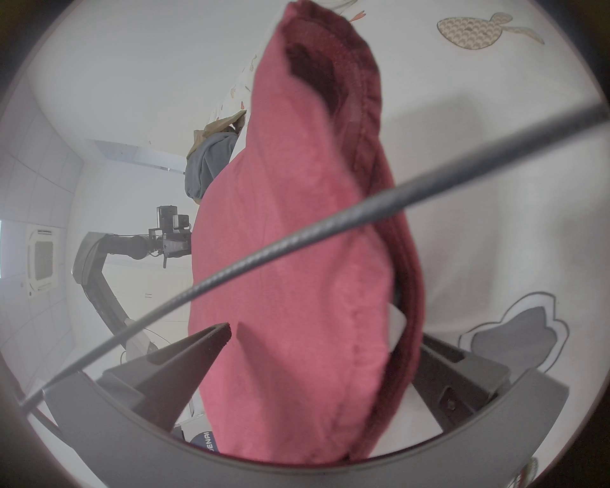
pixel (184, 230) ↔ pixel (179, 184) distance (cm) ... 354.5
depth at pixel (195, 170) (cm) ... 46.5
depth of pixel (178, 219) (cm) ... 31.5
pixel (171, 231) distance from lens (cm) ... 31.9
pixel (168, 230) z-depth (cm) ... 31.6
pixel (231, 107) distance from lens (cm) ... 67.5
camera-to-pixel (179, 184) distance (cm) ... 275.0
